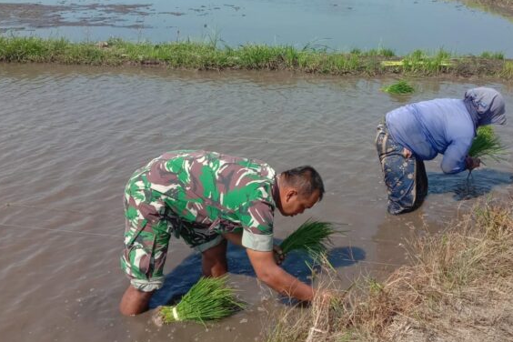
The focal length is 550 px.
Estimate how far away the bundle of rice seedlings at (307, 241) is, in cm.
362.3
